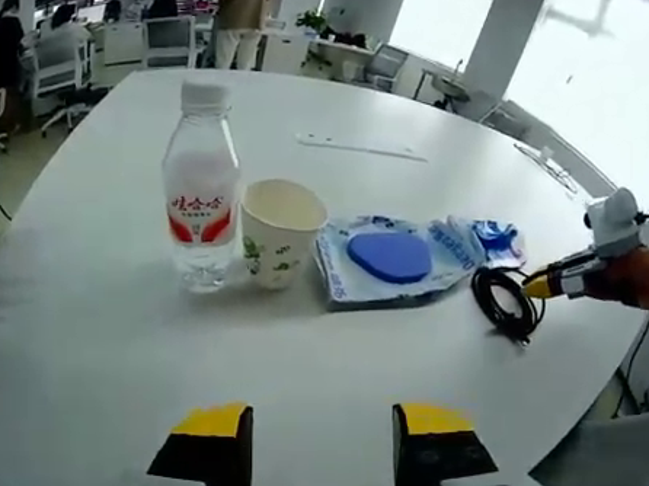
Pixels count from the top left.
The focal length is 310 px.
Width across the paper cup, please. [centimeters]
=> Maybe 5.8cm.
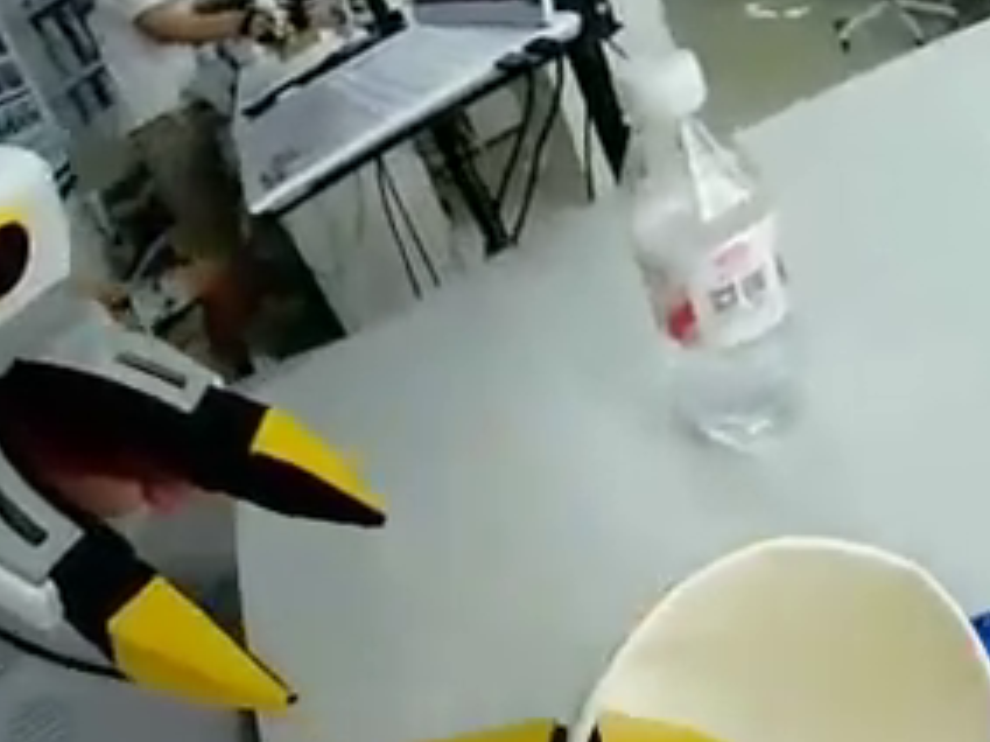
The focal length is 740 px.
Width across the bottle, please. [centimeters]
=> Maybe 5.2cm.
